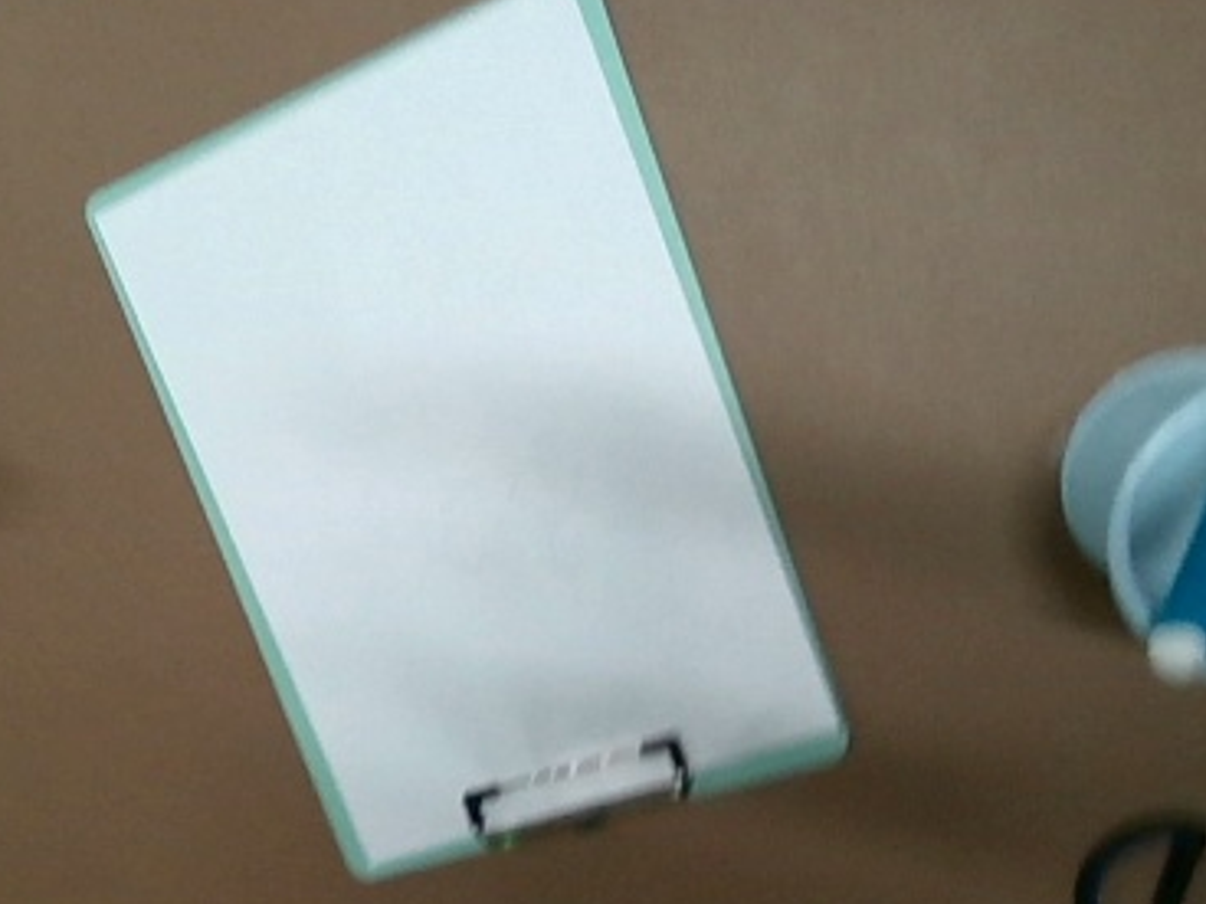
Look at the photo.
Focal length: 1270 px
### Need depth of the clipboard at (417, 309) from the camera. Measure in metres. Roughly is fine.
approx. 0.49 m

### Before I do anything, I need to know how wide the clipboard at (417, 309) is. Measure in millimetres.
approx. 219 mm

